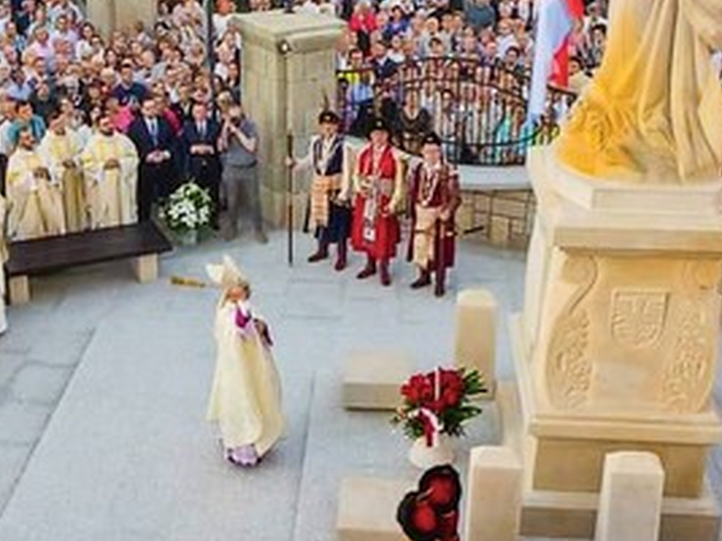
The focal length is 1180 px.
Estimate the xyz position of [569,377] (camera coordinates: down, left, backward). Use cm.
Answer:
(66, -129, -765)

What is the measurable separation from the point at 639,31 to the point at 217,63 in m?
8.46

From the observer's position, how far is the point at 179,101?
13.2 metres

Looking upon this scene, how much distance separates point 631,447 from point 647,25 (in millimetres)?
2646

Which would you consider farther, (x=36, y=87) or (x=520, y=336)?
(x=36, y=87)

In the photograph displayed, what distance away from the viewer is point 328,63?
41.2ft

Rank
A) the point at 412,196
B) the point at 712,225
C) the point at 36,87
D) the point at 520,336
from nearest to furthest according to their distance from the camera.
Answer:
the point at 712,225, the point at 520,336, the point at 412,196, the point at 36,87

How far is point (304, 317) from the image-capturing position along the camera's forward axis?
1118 cm

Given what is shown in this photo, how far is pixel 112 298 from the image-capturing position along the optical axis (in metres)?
11.6

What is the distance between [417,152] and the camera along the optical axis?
487 inches

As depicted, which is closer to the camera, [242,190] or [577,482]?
[577,482]

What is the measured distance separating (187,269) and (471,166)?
10.6 feet

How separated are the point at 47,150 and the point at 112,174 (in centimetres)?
74

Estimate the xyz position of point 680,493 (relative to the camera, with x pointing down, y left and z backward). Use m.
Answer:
(1.42, -2.03, -7.99)

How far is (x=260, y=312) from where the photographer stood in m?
11.2

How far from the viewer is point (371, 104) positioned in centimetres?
1353

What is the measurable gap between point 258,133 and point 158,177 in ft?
4.02

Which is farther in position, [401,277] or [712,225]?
[401,277]

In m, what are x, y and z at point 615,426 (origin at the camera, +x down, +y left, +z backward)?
(0.96, -1.57, -7.69)

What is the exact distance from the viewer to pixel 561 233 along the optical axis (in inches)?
280

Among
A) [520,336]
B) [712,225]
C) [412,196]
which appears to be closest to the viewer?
[712,225]

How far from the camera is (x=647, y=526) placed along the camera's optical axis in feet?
24.5

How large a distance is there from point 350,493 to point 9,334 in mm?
4532
